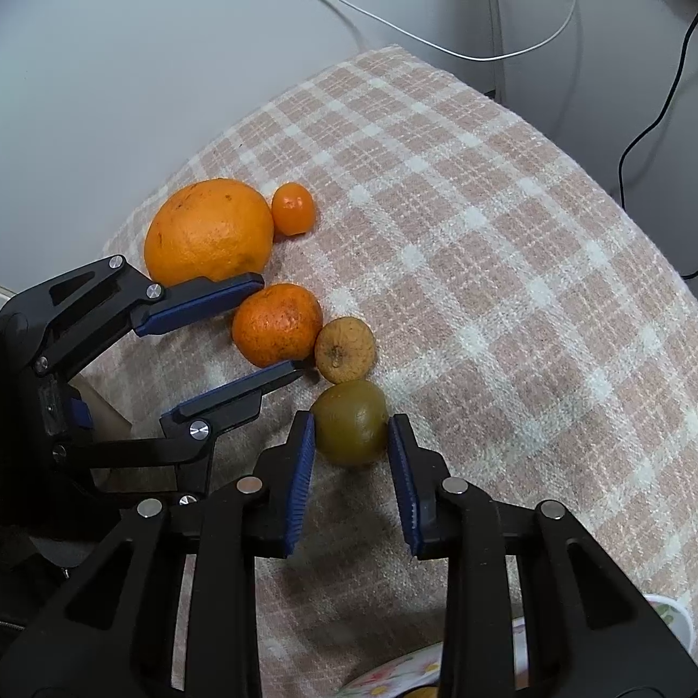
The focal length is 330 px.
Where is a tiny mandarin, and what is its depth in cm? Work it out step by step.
Position in the image: (293, 208)
Endpoints: (271, 213), (316, 205)
Apparent span = sqrt((316 - 271)^2 + (213 - 205)^2) = 46 px
True span ≈ 2.4 cm
Depth = focal length * true span / apparent span = 330 * 2.4 / 46 = 17.2 cm
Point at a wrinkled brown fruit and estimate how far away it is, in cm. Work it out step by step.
Position in the image: (346, 349)
Endpoints: (314, 355), (375, 343)
Apparent span = sqrt((375 - 314)^2 + (355 - 343)^2) = 62 px
True span ≈ 2.5 cm
Depth = focal length * true span / apparent span = 330 * 2.5 / 62 = 13.3 cm
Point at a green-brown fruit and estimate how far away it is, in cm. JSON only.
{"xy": [352, 435], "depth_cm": 11.8}
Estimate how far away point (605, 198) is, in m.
0.12
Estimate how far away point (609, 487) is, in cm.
9.6
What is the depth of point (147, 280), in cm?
12.4
